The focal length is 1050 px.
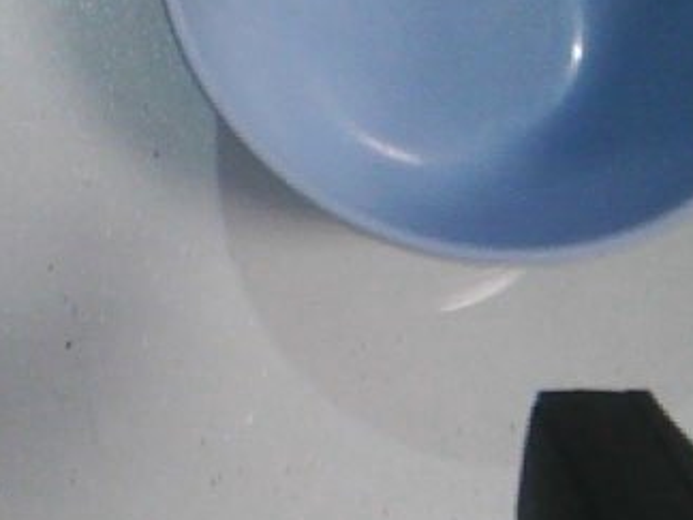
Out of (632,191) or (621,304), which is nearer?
(632,191)

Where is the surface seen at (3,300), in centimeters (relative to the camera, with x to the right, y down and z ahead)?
(-8.0, 1.0, 23.8)

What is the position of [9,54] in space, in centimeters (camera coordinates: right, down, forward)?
(-8.2, -5.0, 24.7)

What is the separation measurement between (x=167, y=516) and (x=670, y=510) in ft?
0.536

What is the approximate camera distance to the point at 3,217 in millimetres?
241

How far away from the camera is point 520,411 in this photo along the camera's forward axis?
25.2 centimetres

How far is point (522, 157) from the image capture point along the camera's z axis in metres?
0.256

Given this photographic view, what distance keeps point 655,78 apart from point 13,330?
157 millimetres

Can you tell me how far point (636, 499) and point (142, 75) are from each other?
0.186 meters

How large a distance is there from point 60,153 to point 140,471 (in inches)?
3.03

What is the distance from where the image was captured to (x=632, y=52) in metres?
0.252

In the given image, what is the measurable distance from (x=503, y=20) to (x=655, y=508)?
0.191 metres

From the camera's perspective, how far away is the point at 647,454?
0.099 meters

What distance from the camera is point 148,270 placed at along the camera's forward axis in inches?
9.60

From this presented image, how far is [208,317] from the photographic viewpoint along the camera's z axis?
244 mm

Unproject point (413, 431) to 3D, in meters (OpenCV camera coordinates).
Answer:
(0.015, 0.039, 0.247)

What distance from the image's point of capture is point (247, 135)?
0.196 metres

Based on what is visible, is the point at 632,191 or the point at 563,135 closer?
the point at 632,191

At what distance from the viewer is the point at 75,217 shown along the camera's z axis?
24.3 centimetres

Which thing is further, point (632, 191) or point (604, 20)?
point (604, 20)

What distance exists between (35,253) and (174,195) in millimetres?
35
